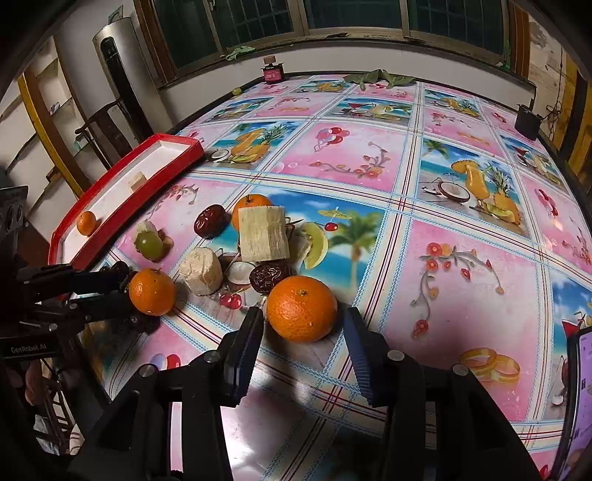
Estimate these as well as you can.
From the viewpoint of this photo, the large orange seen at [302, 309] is 11 centimeters away.
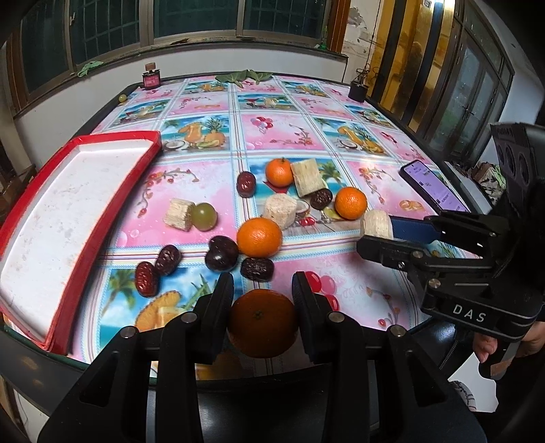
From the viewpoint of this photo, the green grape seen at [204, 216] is 18 centimeters away.
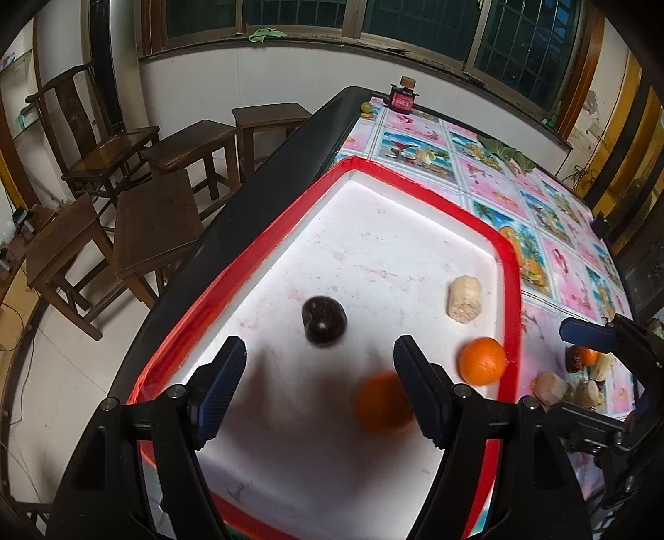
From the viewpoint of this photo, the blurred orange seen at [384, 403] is 11 centimeters away.
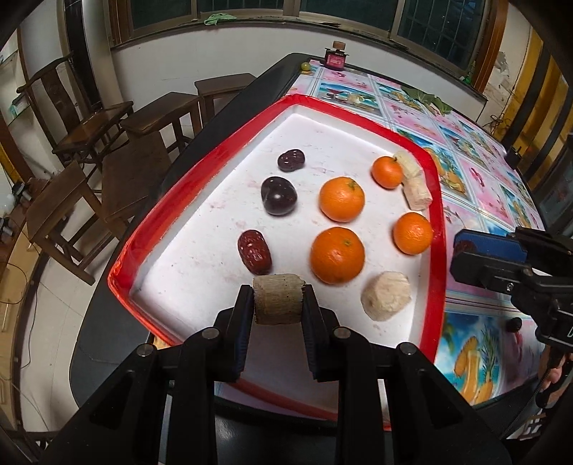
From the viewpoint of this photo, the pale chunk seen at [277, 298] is 11 centimeters away.
